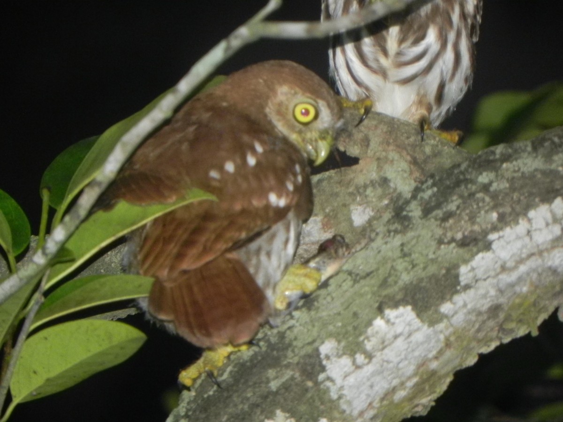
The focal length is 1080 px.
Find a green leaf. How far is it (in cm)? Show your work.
Location: (109, 145)
Opposite edges: (56, 200), (223, 76)
Apparent size = √((223 - 56)² + (200 - 76)²) = 208 px
True size ≈ 9.0 cm
Depth = focal length × true size / apparent size = 1080 × 9.0 / 208 = 46.7 cm
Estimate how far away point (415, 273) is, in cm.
50.6
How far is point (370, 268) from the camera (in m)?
0.514
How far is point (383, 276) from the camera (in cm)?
51.0
